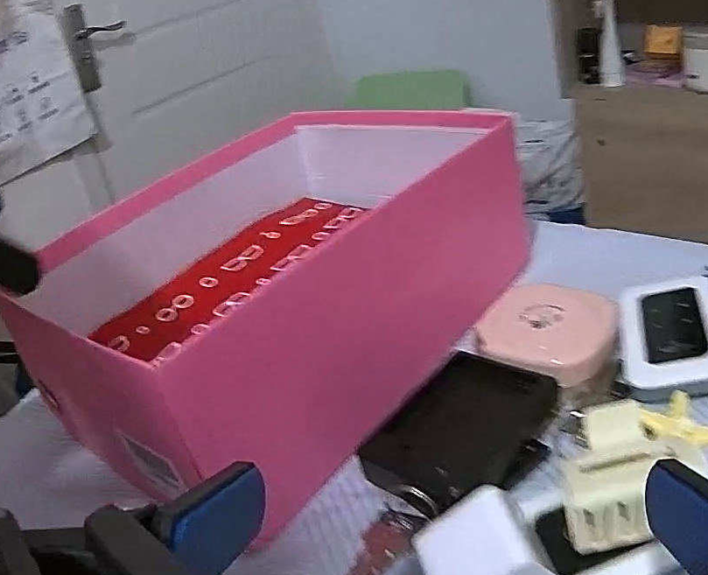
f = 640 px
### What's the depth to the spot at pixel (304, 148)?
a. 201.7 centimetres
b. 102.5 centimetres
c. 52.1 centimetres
c

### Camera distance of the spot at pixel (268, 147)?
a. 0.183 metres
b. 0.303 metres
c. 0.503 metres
c

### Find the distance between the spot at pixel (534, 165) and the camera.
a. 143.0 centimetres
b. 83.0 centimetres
a

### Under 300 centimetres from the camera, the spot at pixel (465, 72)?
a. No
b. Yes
b

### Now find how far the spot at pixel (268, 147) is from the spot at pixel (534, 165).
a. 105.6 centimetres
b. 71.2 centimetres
a

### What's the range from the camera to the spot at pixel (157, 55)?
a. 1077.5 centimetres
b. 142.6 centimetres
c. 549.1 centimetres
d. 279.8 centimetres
b

